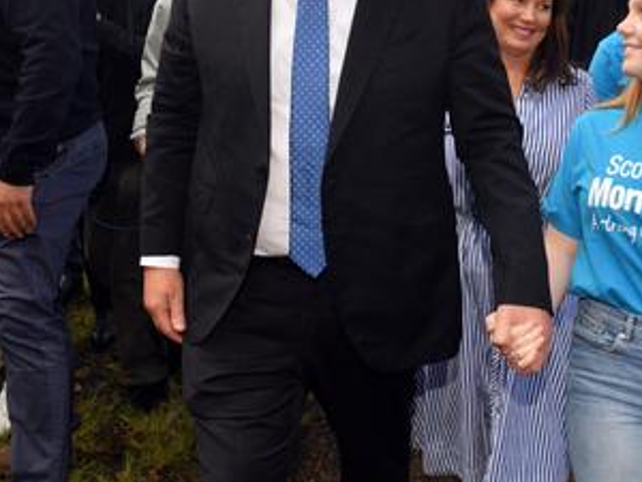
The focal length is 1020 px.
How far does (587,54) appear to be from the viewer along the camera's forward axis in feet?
15.1

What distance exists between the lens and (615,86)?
3.50m

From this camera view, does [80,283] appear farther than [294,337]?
Yes

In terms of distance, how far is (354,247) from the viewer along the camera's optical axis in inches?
98.9

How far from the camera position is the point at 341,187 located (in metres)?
2.47

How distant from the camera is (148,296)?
2.74 meters

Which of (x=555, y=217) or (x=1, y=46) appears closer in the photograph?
(x=555, y=217)

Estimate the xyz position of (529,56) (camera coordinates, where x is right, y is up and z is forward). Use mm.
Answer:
(733, 646, 3509)

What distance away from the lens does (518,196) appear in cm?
247

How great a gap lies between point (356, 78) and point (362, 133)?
0.44 ft

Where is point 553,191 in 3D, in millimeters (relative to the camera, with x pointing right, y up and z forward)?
(619, 130, 2676)

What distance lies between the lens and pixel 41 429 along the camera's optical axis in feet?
11.7

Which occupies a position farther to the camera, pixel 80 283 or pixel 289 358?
pixel 80 283

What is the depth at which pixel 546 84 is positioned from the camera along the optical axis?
3.48 m

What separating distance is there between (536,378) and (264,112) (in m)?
1.44

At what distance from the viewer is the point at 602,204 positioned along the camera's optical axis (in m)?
2.52

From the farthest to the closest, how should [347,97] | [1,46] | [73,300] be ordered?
[73,300] → [1,46] → [347,97]

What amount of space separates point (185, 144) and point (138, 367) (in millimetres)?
2223

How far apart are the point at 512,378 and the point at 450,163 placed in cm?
75

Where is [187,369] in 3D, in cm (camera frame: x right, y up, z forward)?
(-34, -33, 271)

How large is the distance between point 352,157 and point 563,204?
1.97 feet

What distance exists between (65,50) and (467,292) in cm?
158

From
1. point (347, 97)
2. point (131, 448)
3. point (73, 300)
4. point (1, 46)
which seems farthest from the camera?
point (73, 300)
